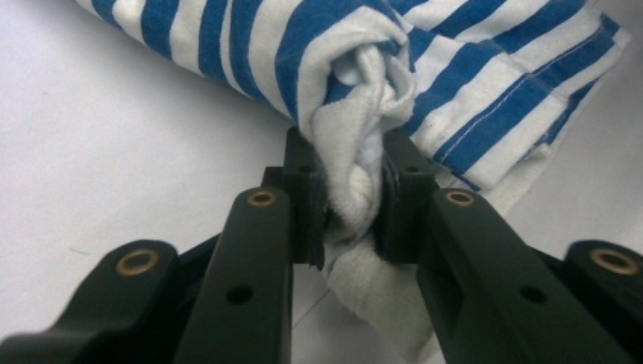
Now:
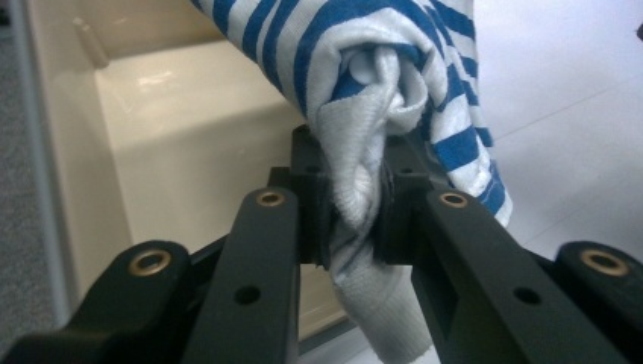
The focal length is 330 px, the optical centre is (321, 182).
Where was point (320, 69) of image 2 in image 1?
moved
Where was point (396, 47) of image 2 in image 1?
moved
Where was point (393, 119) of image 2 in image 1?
moved
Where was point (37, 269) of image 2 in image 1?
out of view
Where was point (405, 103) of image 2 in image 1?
moved
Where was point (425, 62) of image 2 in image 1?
moved
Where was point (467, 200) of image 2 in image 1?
on the gripper
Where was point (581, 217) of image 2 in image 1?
out of view
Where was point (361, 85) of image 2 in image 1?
moved
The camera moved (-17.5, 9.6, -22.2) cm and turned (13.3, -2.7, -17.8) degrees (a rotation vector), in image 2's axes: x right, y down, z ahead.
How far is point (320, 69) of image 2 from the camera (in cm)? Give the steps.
Same point in image 1: it moved, so can't triangulate
Depth ≈ 8.6 cm
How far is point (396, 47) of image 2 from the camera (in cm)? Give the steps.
Same point in image 1: it moved, so can't triangulate
Depth ≈ 8.5 cm
